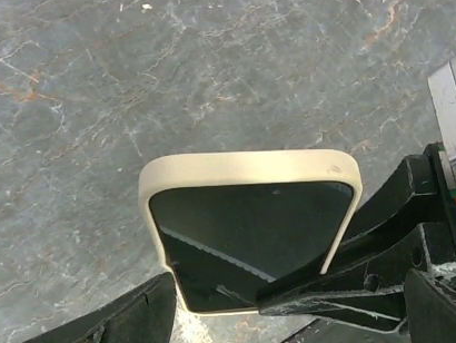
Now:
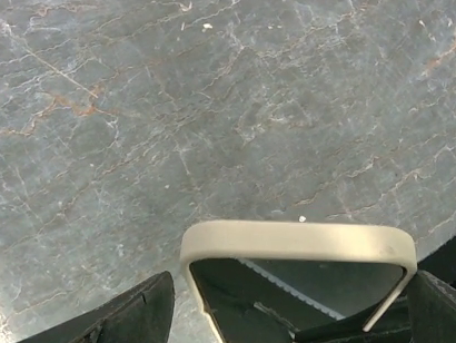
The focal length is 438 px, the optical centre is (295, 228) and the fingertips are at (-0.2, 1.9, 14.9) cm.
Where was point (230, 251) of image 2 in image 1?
[185, 181]
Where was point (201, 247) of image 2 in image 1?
[158, 181]
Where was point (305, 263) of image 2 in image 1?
[259, 190]
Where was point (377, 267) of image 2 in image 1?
[327, 197]
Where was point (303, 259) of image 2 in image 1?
[255, 183]
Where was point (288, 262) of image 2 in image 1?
[242, 192]
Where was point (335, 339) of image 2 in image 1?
[295, 287]
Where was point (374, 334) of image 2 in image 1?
[331, 276]
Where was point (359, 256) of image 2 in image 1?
[308, 176]
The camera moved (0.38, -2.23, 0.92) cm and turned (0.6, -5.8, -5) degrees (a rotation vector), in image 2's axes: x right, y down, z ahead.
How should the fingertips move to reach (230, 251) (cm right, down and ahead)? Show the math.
In image 1: (185, 181)
Lens distortion: small
Without the rotation = (185, 181) rotated by (-0.6, 5.8, 5) degrees = (235, 179)
Shift in y = 179 - 251 = -72 px
Pixels from centre = 179 - 228 = -49 px
Depth = (focal length · move down - pixels from centre · move ahead) / shift = (438 · (-2.23) - (-49) · 0.92) / (-72) = (-976.74 - (-45.08)) / (-72) = -931.66 / (-72) = 12.9 cm
Right of the camera = (x - centre x) · depth / focal length = (230 - 295) · 12.9 / 438 = -1.9 cm
Down from the camera = (y - centre y) · depth / focal length = (251 - 228) · 12.9 / 438 = 0.7 cm
From the fingertips = (right, down, depth) - fingertips = (-1.9, 0.7, 12.9) - (-0.2, 1.9, 14.9) = (-1.7, -1.2, -2.0) cm
Would the fingertips close on that exact spot? no
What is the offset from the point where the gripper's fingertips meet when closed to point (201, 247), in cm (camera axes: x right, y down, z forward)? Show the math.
In image 1: (158, 181)
Lens distortion: small
Without the rotation = (158, 181) rotated by (-0.6, 5.8, 5) degrees = (210, 177)
Shift in y = 177 - 247 = -70 px
Pixels from centre = 177 - 228 = -51 px
Depth = (focal length · move down - pixels from centre · move ahead) / shift = (438 · (-2.23) - (-51) · 0.92) / (-70) = (-976.74 - (-46.92)) / (-70) = -929.82 / (-70) = 13.3 cm
Right of the camera = (x - centre x) · depth / focal length = (201 - 295) · 13.3 / 438 = -2.9 cm
Down from the camera = (y - centre y) · depth / focal length = (247 - 228) · 13.3 / 438 = 0.6 cm
From the fingertips = (right, down, depth) - fingertips = (-2.9, 0.6, 13.3) - (-0.2, 1.9, 14.9) = (-2.7, -1.3, -1.6) cm
Would the fingertips close on that exact spot? no
